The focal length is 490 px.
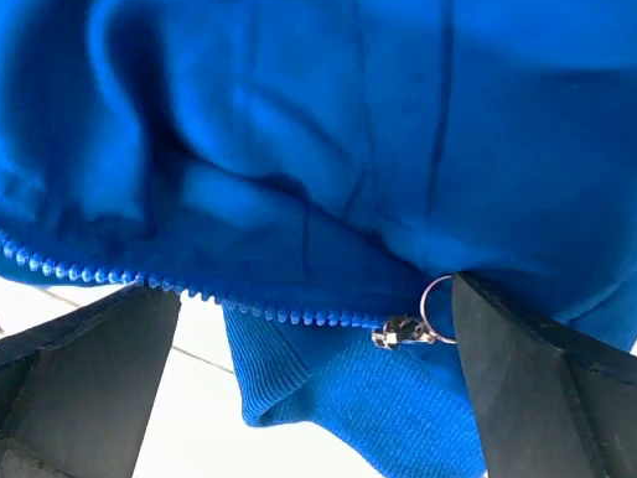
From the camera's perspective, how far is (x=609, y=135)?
10.2 cm

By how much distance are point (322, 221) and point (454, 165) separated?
3.7cm

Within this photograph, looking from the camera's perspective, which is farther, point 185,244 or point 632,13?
point 185,244

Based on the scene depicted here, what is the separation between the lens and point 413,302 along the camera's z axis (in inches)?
5.36

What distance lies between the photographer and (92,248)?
12.8 centimetres

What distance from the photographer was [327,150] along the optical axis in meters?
0.120

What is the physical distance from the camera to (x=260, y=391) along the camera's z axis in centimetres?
17.1

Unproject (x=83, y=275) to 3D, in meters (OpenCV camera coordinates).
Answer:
(-0.060, 0.009, 0.126)

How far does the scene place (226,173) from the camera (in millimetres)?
127

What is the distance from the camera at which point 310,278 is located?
13.3 centimetres

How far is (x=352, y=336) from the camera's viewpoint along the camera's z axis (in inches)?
6.38

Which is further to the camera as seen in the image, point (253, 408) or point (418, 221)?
point (253, 408)

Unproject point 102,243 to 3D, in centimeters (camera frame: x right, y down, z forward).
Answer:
(-5.7, 0.1, 12.9)

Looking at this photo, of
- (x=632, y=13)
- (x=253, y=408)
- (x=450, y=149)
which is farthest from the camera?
(x=253, y=408)

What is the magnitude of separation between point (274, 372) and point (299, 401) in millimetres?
23

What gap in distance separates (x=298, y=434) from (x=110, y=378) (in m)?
0.189

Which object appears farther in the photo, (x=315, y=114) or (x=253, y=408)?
(x=253, y=408)

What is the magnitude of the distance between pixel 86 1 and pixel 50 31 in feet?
0.038

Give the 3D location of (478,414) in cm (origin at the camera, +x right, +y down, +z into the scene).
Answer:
(4.0, 4.4, 12.1)

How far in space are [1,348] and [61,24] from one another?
0.244 feet

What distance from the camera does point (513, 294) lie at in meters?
0.124

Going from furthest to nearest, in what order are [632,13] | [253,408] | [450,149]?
[253,408] → [450,149] → [632,13]
